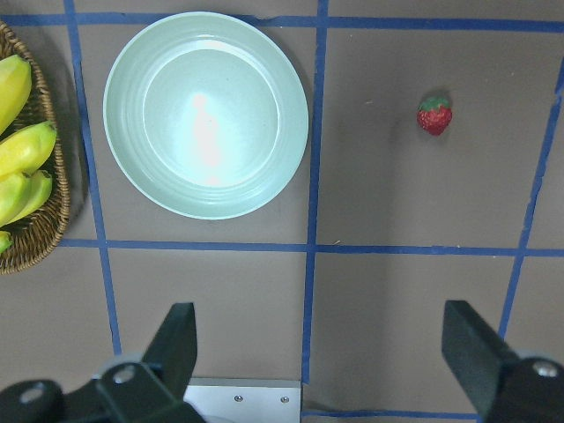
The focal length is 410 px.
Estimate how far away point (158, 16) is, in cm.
38.9
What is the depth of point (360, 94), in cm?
41.2
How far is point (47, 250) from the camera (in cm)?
43.3
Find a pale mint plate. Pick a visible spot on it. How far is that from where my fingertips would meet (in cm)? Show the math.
Where the fingertips would meet: at (318, 310), depth: about 15.9 cm
Pale mint plate: at (206, 122), depth: about 41.7 cm
Forward = object depth - fingertip depth = 41.7 - 15.9 = 25.8 cm
Right of the fingertips: about -9.4 cm
Down from the fingertips: about -12.7 cm
Total distance = sqrt(forward^2 + right^2 + down^2) = sqrt(25.8^2 + (-9.4)^2 + (-12.7)^2) = 30.3 cm
